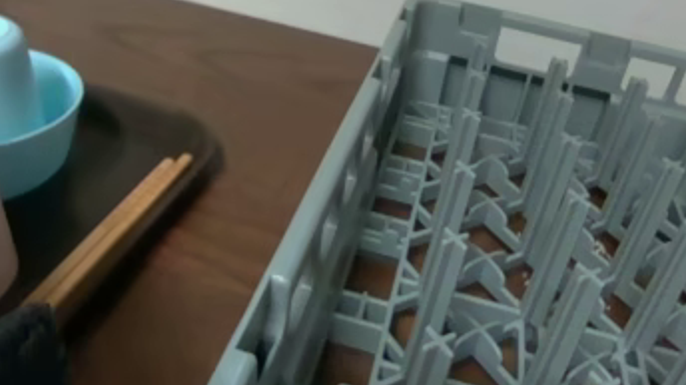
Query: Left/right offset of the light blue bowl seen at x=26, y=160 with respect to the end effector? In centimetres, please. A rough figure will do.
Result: 18 centimetres left, more or less.
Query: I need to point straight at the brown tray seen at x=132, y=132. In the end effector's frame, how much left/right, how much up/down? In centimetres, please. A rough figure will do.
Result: It's 16 centimetres left and 11 centimetres down.
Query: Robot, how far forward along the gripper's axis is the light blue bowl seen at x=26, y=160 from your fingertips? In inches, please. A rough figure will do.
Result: About 9 inches, forward only.
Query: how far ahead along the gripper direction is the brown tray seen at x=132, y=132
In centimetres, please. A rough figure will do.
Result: That'd be 31 centimetres.
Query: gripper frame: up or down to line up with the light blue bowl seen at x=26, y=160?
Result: It's down in the gripper's frame.
